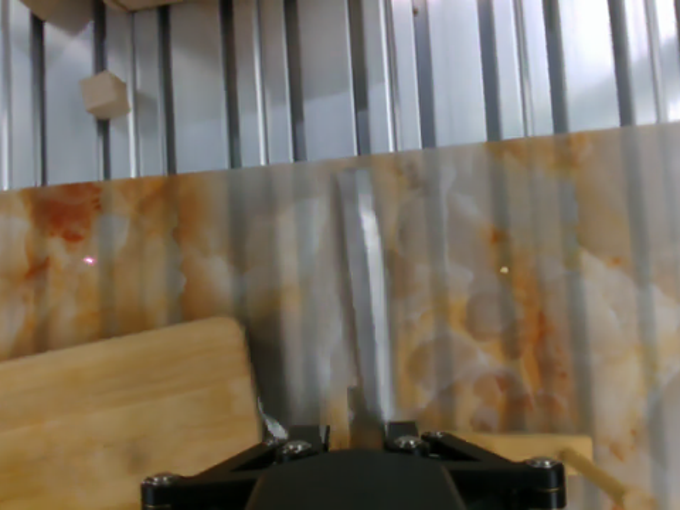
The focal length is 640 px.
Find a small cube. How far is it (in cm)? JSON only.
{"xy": [105, 98], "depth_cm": 38.2}
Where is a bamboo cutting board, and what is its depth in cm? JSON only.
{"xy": [43, 431], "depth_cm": 36.6}
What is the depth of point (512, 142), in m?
0.390
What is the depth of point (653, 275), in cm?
38.1
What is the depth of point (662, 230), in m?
0.383
